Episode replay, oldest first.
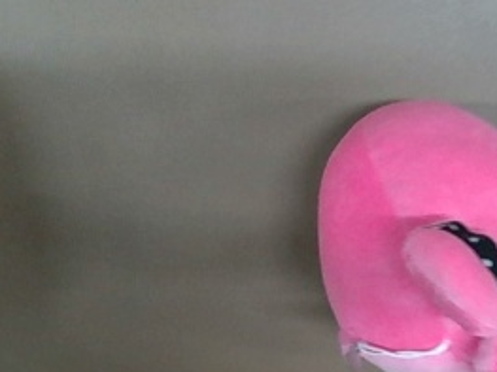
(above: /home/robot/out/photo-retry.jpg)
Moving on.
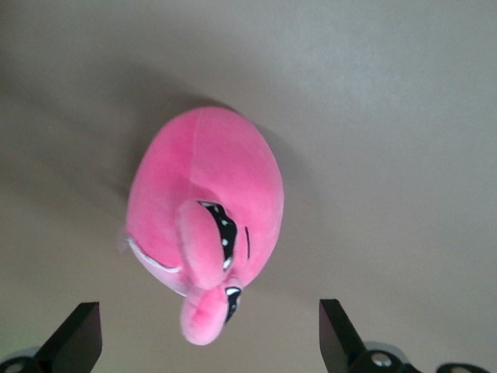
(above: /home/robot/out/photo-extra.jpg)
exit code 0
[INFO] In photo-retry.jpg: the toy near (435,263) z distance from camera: 32.2cm
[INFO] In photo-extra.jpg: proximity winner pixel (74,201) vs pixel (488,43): pixel (488,43)
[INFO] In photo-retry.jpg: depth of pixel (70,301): 58.0cm
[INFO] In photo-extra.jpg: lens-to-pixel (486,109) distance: 39.4cm
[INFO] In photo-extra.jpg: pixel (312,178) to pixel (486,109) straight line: 19.4cm
